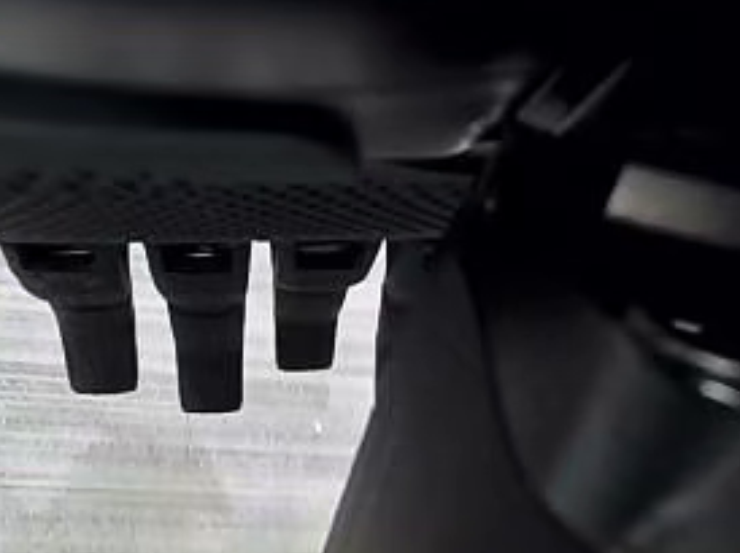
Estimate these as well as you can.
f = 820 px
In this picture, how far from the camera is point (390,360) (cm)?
around 8.6 centimeters
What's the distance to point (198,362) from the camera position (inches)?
around 8.7 inches
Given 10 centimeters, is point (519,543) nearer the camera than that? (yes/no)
yes
